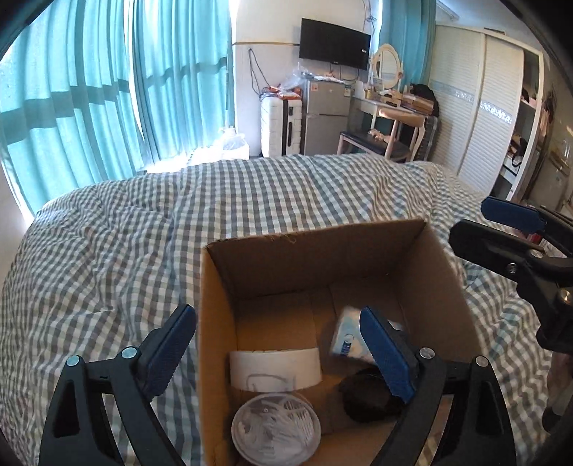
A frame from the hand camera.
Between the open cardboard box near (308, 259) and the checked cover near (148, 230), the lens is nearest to the open cardboard box.
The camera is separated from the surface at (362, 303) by 0.25m.
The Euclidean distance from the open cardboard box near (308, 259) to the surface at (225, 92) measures 2.12m.
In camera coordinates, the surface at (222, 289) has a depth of 0.20m.
